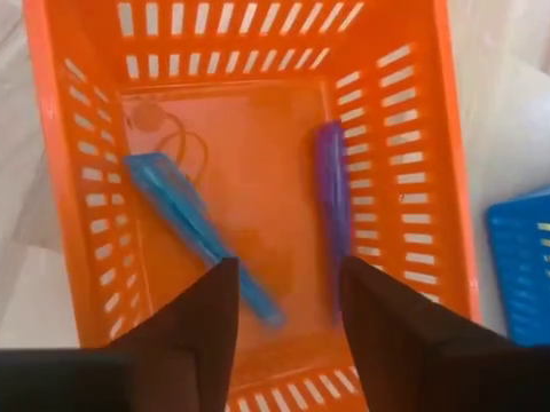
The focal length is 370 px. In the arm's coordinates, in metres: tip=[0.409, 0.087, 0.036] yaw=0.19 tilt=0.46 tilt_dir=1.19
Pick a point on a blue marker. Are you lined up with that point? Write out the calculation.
Blue marker: at (197, 234)
Going straight down, the gripper lands at: (256, 255)
Offset right in the image ≈ -0.025 m
Offset up in the image ≈ 0.010 m
Image right, in the arm's axes = (cos(yaw), sin(yaw)) = (cos(0.19), sin(0.19)) = (0.982, 0.189)
Image up, in the arm's axes = (-sin(yaw), cos(yaw)) = (-0.189, 0.982)
Move = offset right × image right + offset up × image up = -0.025 × (0.982, 0.189) + 0.010 × (-0.189, 0.982) = (-0.026, 0.005) m
New position = tip + move = (0.409, 0.087) + (-0.026, 0.005) = (0.383, 0.092) m
Length of the move = √((-0.026)² + 0.005²) = 0.026 m
Lined up (within 0.02 m)? 0.026 ≥ 0.02, so no
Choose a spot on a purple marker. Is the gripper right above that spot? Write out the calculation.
Purple marker: at (331, 206)
Going straight down, the gripper lands at: (256, 255)
Offset right in the image ≈ 0.031 m
Offset up in the image ≈ 0.020 m
Image right, in the arm's axes = (cos(yaw), sin(yaw)) = (cos(0.19), sin(0.19)) = (0.982, 0.189)
Image up, in the arm's axes = (-sin(yaw), cos(yaw)) = (-0.189, 0.982)
Move = offset right × image right + offset up × image up = 0.031 × (0.982, 0.189) + 0.020 × (-0.189, 0.982) = (0.027, 0.025) m
New position = tip + move = (0.409, 0.087) + (0.027, 0.025) = (0.436, 0.112) m
Length of the move = √(0.027² + 0.025²) = 0.037 m
Lined up (within 0.02 m)? 0.037 ≥ 0.02, so no
